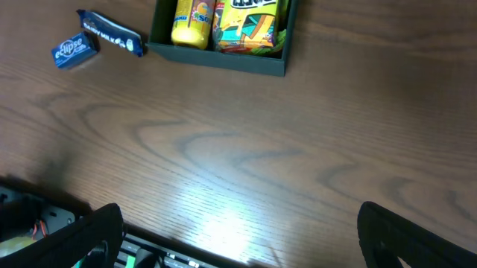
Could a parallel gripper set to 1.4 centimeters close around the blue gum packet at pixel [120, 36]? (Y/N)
N.
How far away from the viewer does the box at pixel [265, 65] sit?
34.7 centimeters.
